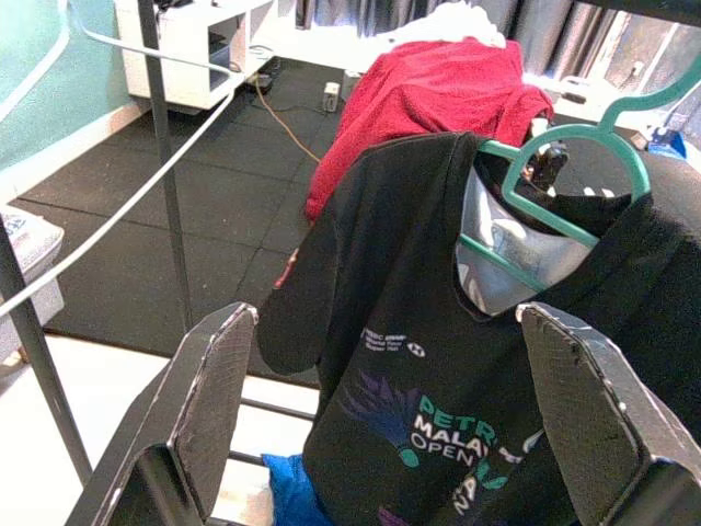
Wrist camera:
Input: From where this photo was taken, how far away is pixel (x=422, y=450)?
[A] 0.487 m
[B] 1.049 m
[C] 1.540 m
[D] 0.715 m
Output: A
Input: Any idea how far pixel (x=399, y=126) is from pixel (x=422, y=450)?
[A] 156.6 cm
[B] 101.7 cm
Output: B
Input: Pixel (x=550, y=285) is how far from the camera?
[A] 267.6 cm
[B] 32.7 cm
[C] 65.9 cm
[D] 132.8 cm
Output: B
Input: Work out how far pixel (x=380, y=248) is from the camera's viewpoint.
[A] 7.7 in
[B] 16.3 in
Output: B
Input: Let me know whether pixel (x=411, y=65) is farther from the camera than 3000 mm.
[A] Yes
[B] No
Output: B
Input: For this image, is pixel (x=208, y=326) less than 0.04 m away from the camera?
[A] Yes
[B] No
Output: B
